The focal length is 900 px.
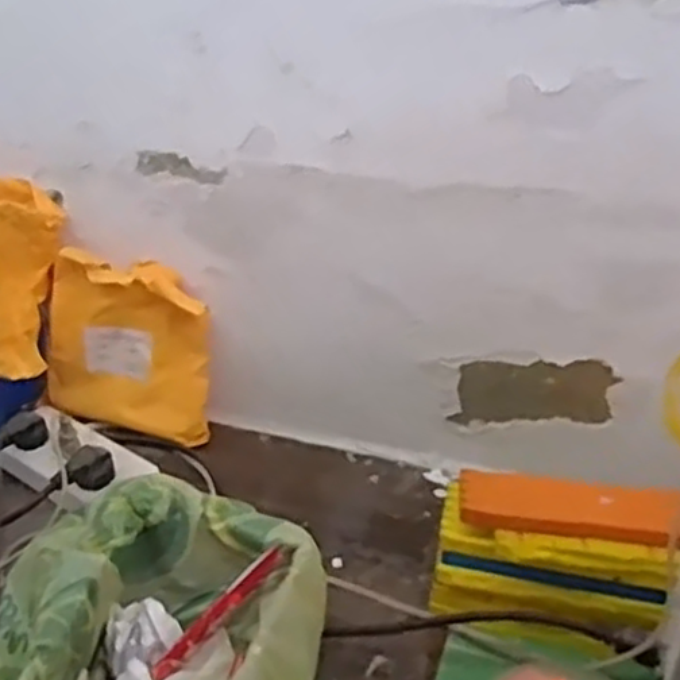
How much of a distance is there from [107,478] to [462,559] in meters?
0.30

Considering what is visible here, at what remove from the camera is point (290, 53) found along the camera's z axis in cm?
68.2

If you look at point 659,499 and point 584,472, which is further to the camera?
point 584,472

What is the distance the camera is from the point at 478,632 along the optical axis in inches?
26.31

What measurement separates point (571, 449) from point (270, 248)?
29.7 cm

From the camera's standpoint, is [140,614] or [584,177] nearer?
[140,614]

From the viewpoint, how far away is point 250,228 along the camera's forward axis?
2.502ft

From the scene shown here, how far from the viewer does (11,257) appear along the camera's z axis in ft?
2.61

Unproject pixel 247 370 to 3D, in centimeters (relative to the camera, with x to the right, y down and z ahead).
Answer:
(-8.7, 2.9, 82.3)

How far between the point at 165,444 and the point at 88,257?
0.19m

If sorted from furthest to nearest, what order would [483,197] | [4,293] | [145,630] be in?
1. [4,293]
2. [483,197]
3. [145,630]

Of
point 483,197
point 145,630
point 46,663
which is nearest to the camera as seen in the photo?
point 46,663

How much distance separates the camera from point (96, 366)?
2.738 ft

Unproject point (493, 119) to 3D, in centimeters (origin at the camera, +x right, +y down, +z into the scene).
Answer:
(10.3, -15.6, 67.3)

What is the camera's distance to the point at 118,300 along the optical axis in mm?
787

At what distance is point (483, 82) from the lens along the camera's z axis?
2.172 ft

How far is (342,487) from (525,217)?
0.898 feet

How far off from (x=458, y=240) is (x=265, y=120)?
177mm

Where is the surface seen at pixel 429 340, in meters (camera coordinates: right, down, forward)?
(0.069, 0.001, 0.774)

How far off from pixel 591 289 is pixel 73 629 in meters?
0.45

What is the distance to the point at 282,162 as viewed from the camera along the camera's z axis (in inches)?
28.64

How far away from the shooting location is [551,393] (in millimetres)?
769
